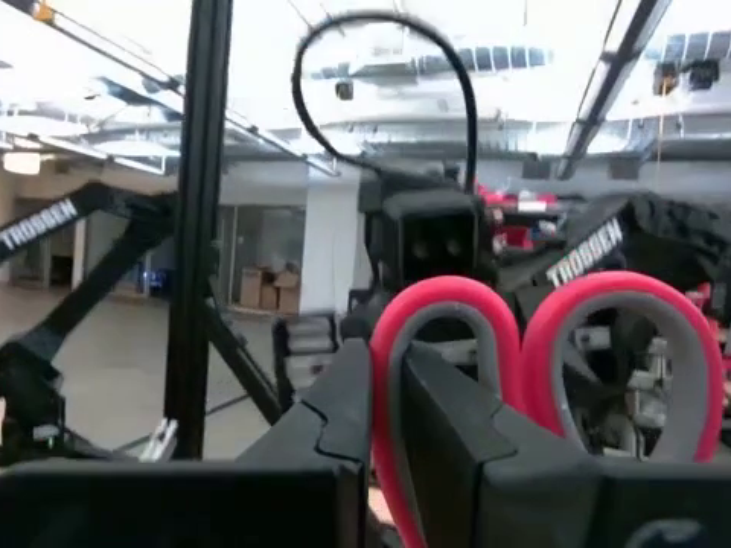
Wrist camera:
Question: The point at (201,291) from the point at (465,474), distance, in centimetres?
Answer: I'd say 46.3 cm.

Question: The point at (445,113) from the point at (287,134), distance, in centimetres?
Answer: I'd say 149.6 cm.

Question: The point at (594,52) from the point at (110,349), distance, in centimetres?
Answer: I'd say 450.0 cm.

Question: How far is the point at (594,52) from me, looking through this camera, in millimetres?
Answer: It's roughly 3187 mm from the lens.

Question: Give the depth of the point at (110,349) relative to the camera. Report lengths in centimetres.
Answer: I'd say 438.2 cm.

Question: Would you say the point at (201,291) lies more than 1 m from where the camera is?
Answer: no

